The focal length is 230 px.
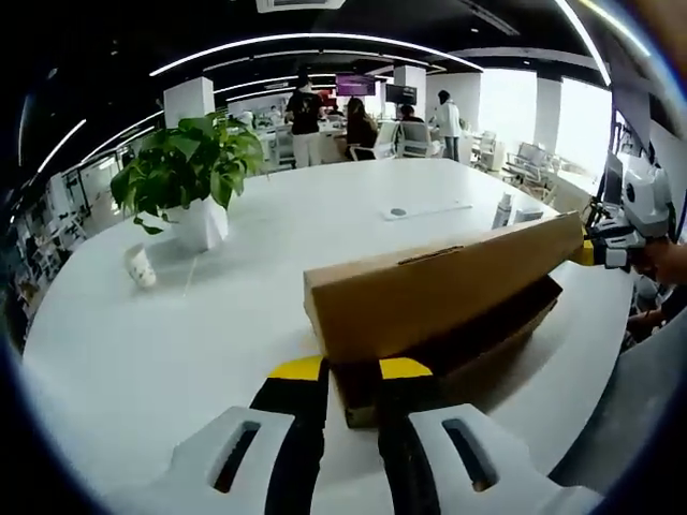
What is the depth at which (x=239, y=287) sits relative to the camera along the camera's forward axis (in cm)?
35.5

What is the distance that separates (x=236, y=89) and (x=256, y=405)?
7.13 metres

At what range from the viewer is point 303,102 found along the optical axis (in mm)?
2179

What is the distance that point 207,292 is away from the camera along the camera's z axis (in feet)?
1.12

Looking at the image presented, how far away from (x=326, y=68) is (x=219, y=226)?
277.16 inches

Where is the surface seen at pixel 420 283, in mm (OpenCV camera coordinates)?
(32, 13, 102)

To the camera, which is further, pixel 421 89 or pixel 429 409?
pixel 421 89

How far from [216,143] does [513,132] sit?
18.301ft

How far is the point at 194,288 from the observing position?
1.151 feet

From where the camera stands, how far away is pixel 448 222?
1.680ft

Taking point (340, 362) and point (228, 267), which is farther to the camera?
point (228, 267)

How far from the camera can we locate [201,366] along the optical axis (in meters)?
0.23

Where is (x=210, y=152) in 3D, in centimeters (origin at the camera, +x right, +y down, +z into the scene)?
(-27.3, -19.9, 34.9)

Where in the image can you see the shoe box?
[451, 296]

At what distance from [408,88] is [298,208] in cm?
386.0

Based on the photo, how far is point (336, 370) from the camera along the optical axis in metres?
0.10

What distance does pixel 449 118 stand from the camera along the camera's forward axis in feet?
9.64

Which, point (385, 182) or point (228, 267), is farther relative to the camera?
point (385, 182)
